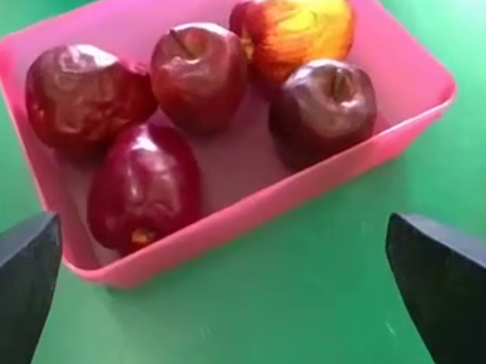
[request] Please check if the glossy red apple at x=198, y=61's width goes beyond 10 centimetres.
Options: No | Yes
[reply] No
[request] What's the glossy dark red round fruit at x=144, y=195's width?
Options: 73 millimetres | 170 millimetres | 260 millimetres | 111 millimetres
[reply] 73 millimetres
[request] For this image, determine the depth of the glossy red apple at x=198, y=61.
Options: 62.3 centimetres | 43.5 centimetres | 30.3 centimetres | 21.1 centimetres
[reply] 30.3 centimetres
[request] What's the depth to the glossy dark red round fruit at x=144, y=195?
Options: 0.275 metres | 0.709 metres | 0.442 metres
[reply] 0.275 metres
